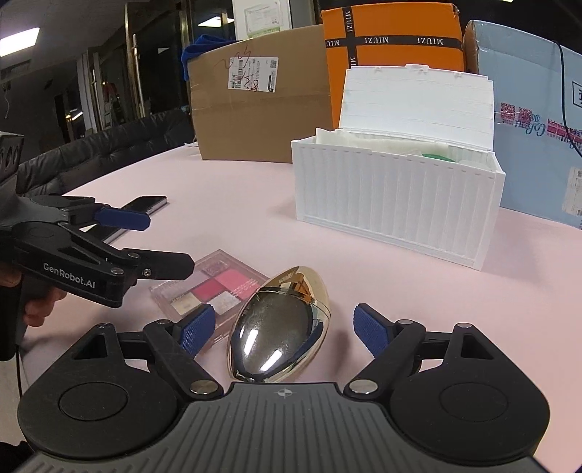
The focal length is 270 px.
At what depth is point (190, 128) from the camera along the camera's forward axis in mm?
2254

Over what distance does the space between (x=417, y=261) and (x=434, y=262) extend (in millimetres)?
18

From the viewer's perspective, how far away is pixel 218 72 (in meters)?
0.528

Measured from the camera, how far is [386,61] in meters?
0.296

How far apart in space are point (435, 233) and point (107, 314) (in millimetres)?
309

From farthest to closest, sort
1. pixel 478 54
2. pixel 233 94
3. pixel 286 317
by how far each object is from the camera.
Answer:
pixel 233 94 → pixel 478 54 → pixel 286 317

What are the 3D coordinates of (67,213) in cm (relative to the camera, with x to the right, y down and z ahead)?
(-16.5, -2.3, 16.0)

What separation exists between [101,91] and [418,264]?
15.857ft

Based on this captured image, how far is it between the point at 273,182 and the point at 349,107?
186 mm

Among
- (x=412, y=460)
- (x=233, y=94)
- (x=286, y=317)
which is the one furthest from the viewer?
(x=233, y=94)

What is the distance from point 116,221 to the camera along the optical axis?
0.227m

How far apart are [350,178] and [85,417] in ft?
0.872

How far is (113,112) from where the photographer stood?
348.0 centimetres

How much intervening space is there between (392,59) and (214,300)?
0.371 meters

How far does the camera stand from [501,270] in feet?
0.657

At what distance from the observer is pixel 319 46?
0.387 m

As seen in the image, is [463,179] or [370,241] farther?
[370,241]

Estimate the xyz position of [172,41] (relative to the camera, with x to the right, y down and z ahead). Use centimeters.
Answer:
(-132.8, -245.3, 241.9)

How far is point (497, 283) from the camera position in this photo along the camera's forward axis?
187 millimetres

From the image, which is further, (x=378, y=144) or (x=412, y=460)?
(x=378, y=144)

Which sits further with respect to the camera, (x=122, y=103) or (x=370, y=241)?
(x=122, y=103)

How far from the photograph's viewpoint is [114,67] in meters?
2.939

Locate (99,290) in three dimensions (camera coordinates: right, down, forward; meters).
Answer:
(-0.091, 0.023, 0.111)
